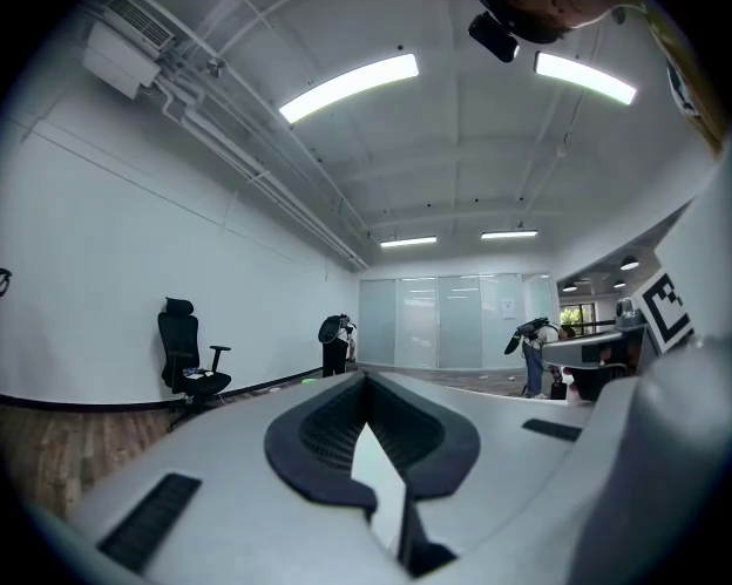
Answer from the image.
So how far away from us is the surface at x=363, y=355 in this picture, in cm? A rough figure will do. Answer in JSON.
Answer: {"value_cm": 470}
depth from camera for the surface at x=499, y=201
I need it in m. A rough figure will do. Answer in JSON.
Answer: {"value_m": 3.15}
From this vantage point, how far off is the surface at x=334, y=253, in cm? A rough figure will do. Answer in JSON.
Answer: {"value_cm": 422}
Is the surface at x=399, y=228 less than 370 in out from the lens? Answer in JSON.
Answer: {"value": true}
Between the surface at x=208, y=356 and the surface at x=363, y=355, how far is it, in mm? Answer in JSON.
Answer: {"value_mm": 3714}
